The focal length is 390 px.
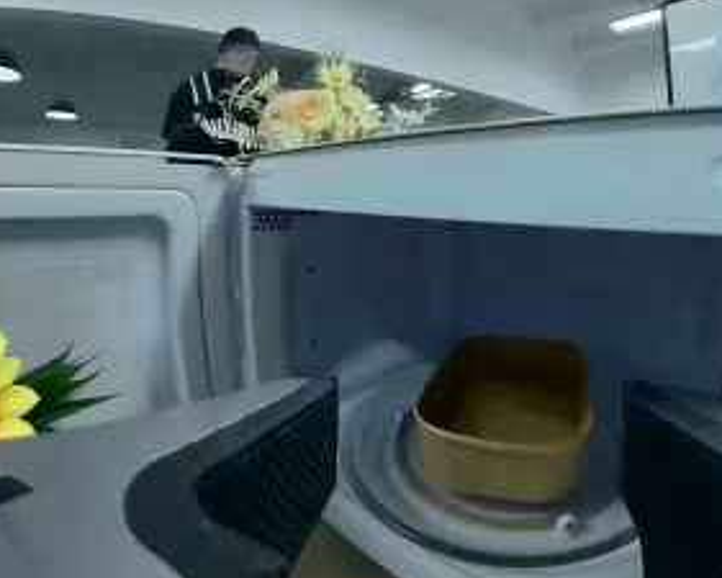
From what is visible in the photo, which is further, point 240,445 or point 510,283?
point 510,283

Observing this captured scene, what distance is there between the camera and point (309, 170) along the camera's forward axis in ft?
0.68

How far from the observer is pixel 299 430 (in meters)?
0.09

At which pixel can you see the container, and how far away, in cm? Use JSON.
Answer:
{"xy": [504, 422], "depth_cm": 30.0}

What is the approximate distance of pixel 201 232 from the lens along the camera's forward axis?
0.871 feet

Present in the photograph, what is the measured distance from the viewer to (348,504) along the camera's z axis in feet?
0.81

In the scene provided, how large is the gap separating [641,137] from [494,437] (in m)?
0.26

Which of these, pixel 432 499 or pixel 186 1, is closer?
pixel 432 499

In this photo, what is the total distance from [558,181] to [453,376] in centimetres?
23.9

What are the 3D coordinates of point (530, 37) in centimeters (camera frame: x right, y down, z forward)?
(199.5, -309.2, 380.2)

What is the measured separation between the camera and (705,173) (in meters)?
0.07

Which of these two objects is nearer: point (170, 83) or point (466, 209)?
point (466, 209)

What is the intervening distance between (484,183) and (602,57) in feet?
17.99

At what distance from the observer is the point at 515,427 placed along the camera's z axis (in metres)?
0.29

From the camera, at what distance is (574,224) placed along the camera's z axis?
0.327ft

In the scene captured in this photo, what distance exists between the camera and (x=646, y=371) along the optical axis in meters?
0.30

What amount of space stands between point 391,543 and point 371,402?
143mm

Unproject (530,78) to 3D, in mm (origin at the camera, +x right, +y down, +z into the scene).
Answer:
(2051, -2613, 4040)
